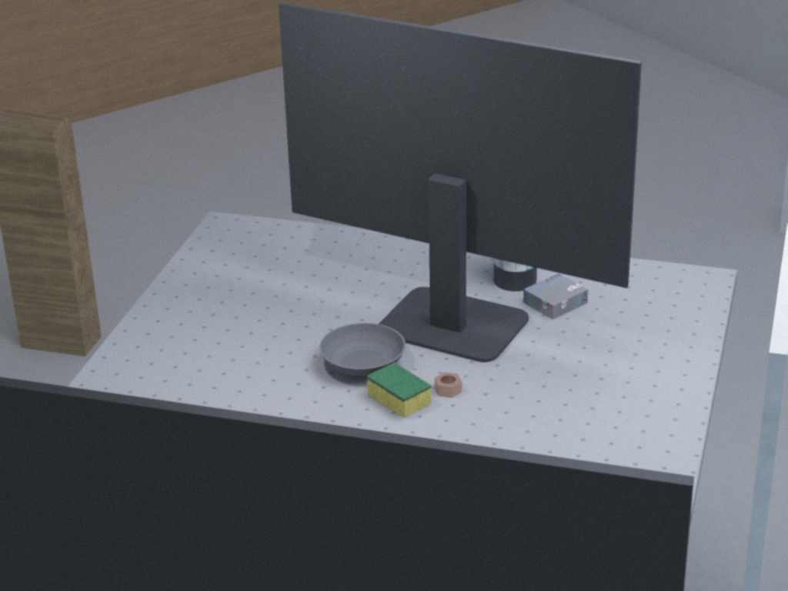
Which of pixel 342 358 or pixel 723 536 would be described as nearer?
pixel 342 358

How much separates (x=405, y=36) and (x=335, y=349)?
0.52 meters

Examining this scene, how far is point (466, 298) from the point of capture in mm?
2715

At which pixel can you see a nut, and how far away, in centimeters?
[448,385], 246.8 centimeters

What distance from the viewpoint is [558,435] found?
238.1 centimetres

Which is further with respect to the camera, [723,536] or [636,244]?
[636,244]

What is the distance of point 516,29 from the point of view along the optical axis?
245.06 inches

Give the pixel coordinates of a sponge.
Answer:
(399, 389)

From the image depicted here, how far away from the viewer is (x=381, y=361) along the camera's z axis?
2562 mm

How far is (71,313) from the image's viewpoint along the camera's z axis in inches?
164.39

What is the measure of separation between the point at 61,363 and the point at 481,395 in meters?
2.02

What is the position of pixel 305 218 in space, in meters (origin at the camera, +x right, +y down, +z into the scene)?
(-0.274, -0.236, 4.892)

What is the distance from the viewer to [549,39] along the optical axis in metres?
6.12

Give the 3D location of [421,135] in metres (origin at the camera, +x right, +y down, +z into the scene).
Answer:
(0.043, -0.252, 2.504)

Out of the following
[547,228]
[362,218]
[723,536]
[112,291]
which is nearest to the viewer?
[547,228]

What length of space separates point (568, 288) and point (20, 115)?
6.046ft

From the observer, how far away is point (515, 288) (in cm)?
274.6

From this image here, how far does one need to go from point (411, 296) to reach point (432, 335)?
0.428ft

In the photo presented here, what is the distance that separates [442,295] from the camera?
2600mm
